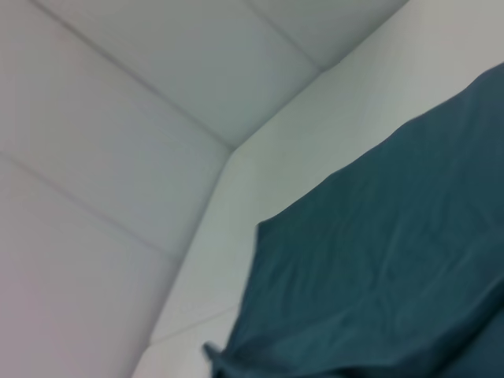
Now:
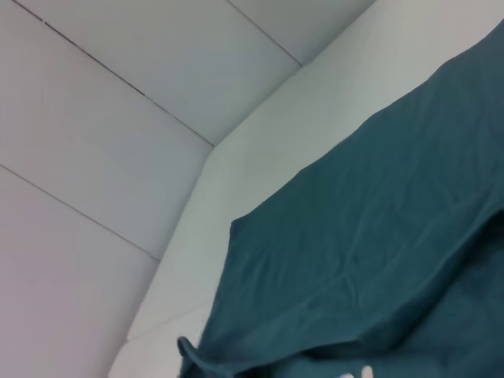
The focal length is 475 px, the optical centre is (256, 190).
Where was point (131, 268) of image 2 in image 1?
[153, 268]
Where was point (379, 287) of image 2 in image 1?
[418, 309]
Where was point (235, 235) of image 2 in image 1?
[261, 238]
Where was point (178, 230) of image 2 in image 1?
[199, 230]
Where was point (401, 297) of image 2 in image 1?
[441, 321]
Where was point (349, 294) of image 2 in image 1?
[384, 312]
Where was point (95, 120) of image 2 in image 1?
[119, 119]
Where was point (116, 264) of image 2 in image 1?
[139, 264]
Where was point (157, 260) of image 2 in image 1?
[179, 259]
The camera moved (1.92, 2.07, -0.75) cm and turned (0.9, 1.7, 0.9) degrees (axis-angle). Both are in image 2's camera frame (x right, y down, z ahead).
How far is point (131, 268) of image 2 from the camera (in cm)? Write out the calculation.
Match in image 1: (153, 268)
Lens distortion: small
Corrected for the turn = (153, 268) rotated by (-0.9, -1.7, -0.9) degrees = (139, 278)
Parallax in y = 278 - 268 = 10 px
Pixels from centre = 278 - 190 = 88 px
Depth = (focal length * move down - pixels from centre * move ahead) / parallax = (475 * 2.07 - 88 * (-0.75)) / 10 = (983.25 - (-66)) / 10 = 1049.25 / 10 = 104.9 cm
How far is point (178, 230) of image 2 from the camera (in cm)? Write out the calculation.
Match in image 1: (199, 230)
Lens distortion: small
Corrected for the turn = (199, 230) rotated by (-0.9, -1.7, -0.9) degrees = (185, 239)
Parallax in y = 239 - 230 = 9 px, too small to triangulate
Depth ~ 113.7 cm
